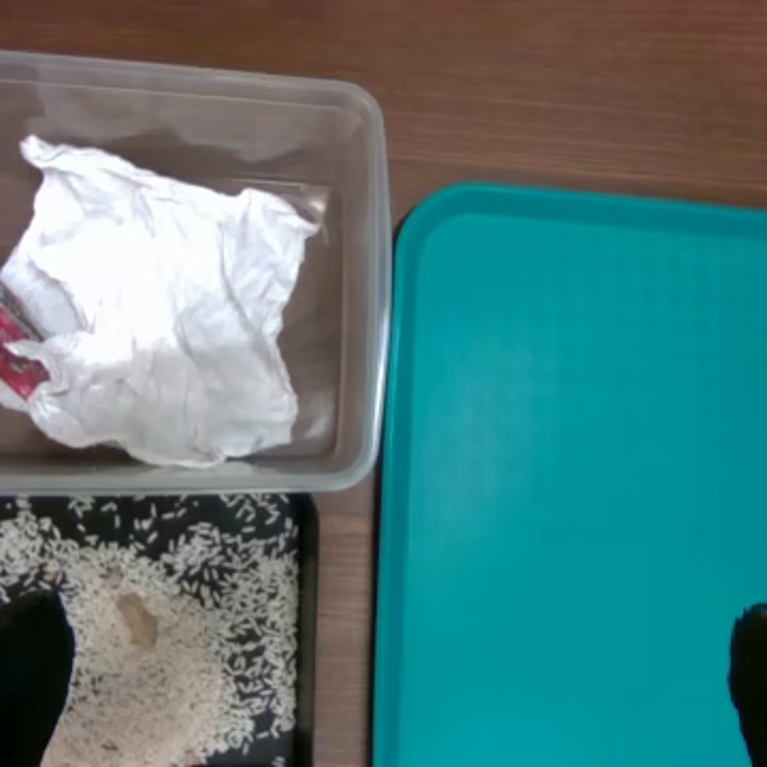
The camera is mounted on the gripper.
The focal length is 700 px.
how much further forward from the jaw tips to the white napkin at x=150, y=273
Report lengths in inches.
The gripper's remaining advance to be level with the white napkin at x=150, y=273 is 11.4 inches.
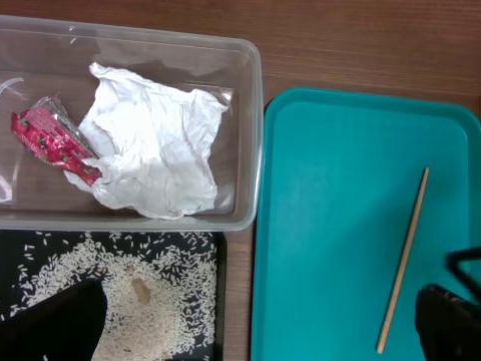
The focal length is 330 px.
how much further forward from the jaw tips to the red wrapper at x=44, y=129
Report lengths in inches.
The gripper's remaining advance to be level with the red wrapper at x=44, y=129 is 10.3 inches.
